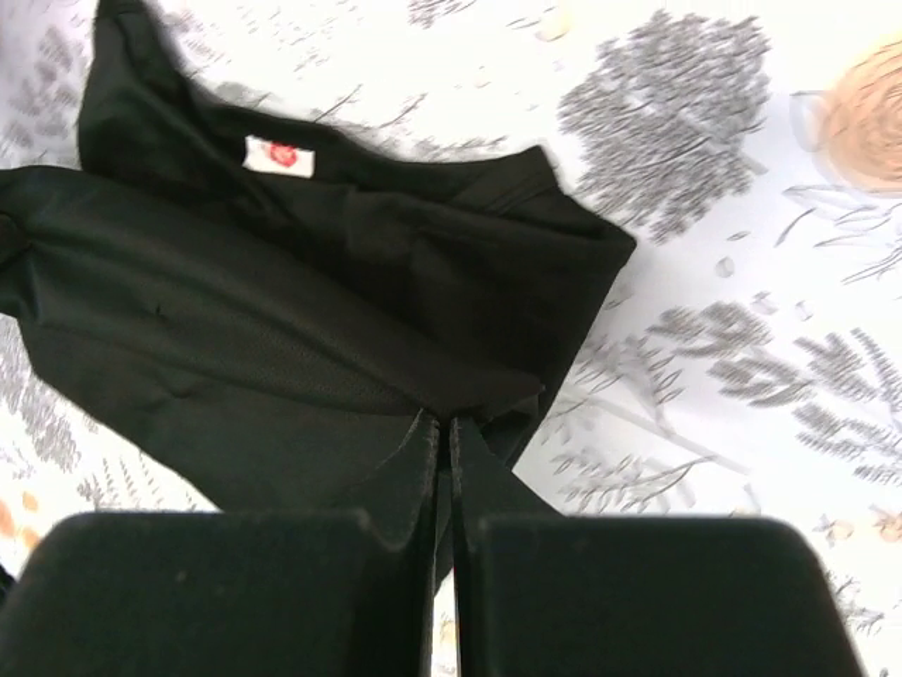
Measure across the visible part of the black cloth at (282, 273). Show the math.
Actual span ≈ 15.6 cm
Opposite edges: (177, 471), (353, 142)
Span in pixels = √((353 − 177)² + (471 − 142)²) = 373 px
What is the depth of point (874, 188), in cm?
14.5
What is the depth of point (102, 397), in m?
0.241
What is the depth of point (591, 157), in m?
0.172
